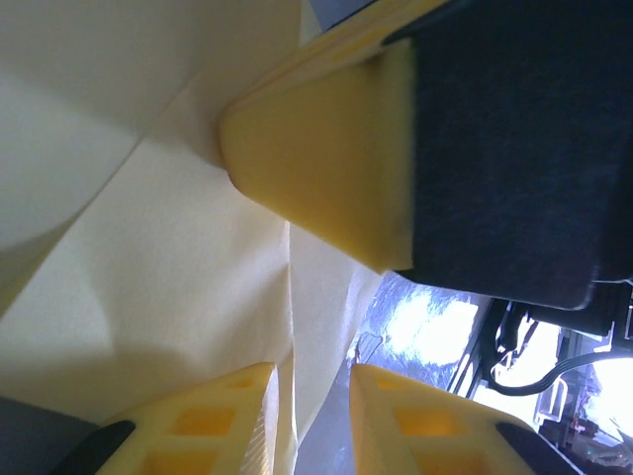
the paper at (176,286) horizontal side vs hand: left
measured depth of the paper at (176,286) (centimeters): 7.7
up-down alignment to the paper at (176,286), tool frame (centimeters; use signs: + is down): -3.0
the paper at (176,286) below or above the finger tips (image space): above
